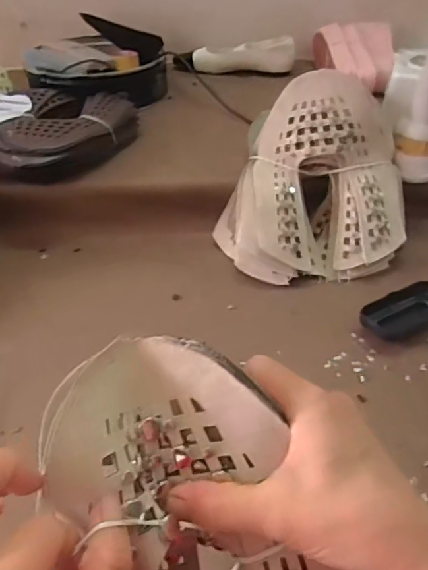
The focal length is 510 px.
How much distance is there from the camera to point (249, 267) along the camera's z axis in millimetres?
666

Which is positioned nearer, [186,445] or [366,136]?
[186,445]

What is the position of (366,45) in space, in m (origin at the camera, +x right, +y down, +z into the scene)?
(0.288, -0.452, 0.979)

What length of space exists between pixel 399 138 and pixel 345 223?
140 mm

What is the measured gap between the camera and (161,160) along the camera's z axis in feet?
2.54

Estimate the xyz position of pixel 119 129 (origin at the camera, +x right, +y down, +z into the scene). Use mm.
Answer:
(-143, -236, 778)

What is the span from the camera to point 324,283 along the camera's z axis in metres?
0.66

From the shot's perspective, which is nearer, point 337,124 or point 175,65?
point 337,124

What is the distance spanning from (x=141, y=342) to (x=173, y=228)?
1.605 feet

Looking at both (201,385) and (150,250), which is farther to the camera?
(150,250)

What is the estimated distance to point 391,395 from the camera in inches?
20.87

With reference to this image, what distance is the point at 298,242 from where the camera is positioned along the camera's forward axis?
25.65 inches

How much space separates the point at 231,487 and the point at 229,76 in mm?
931

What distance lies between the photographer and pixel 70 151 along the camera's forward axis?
707 mm

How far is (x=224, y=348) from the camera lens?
0.60m

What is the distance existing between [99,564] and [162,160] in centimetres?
63.9

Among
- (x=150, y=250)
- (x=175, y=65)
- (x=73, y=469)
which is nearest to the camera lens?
(x=73, y=469)

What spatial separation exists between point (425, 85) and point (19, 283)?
582mm

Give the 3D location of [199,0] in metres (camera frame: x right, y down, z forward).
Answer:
(-0.034, -0.665, 1.201)

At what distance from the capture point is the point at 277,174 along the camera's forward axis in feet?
2.21

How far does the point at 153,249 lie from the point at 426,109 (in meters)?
0.40

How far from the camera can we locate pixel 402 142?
0.69m

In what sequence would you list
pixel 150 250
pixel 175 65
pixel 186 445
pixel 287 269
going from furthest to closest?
pixel 175 65
pixel 150 250
pixel 287 269
pixel 186 445
